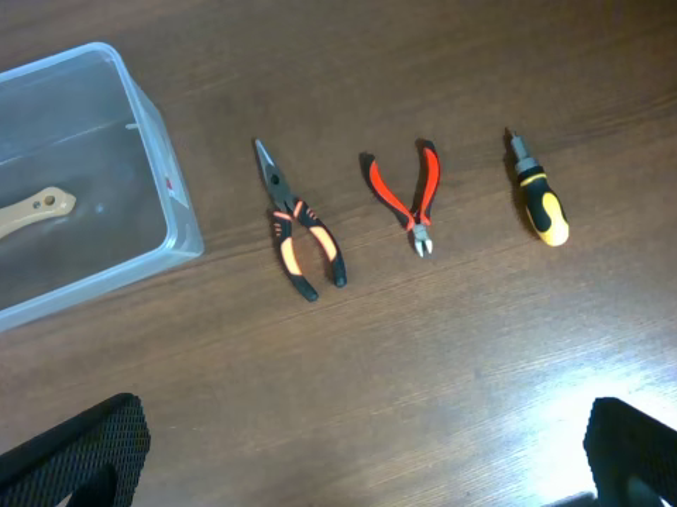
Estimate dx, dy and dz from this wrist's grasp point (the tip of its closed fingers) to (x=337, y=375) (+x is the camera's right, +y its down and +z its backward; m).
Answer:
(-0.005, 0.080, -0.336)

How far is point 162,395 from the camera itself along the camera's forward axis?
1.441 feet

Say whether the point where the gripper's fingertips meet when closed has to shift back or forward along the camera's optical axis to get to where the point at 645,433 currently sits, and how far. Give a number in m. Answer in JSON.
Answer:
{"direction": "back", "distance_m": 0.021}

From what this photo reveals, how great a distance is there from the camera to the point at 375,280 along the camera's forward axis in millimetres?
440

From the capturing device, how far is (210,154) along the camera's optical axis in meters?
0.468

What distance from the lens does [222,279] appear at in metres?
0.450

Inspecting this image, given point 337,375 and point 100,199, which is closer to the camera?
point 337,375

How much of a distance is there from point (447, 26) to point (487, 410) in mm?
390

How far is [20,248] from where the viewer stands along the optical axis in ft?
1.533

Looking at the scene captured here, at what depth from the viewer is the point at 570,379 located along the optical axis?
41.6cm

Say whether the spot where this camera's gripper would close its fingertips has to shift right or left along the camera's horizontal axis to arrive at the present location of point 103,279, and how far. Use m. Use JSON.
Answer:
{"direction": "left", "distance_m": 0.188}

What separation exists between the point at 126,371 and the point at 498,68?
1.560 feet

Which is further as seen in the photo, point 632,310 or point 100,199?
point 100,199

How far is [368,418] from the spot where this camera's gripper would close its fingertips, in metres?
0.351

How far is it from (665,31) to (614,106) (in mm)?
103

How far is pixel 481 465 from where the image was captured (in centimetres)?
41.1

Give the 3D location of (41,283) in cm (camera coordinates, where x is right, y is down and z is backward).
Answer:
(-28.9, 3.0, -46.1)

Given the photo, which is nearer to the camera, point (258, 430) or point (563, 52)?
point (258, 430)

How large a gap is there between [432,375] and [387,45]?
33.6 centimetres

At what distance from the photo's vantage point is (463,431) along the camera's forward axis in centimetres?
41.6

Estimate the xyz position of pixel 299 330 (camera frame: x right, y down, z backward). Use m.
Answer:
(-0.036, 0.073, -0.439)

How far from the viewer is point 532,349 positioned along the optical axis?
422mm

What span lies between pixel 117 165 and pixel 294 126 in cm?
18.2

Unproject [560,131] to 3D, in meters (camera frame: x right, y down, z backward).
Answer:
(0.225, -0.123, -0.448)

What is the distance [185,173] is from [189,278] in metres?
0.105
